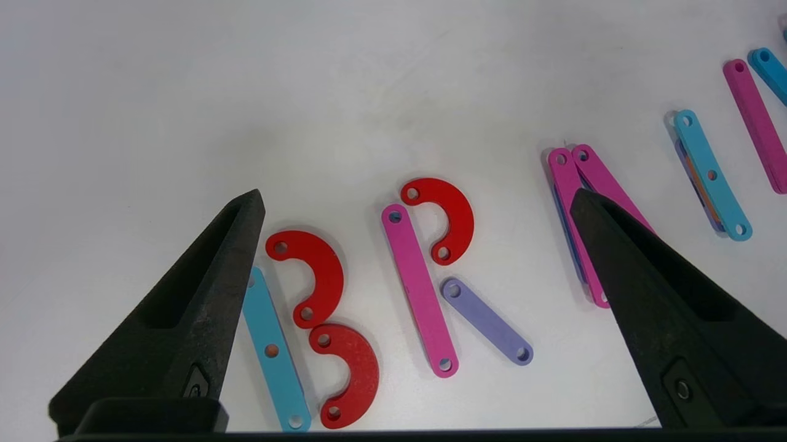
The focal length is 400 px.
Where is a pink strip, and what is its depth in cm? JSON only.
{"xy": [400, 234], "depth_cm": 29.1}
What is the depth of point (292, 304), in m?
0.285
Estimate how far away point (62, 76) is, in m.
0.285
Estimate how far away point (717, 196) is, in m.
0.329
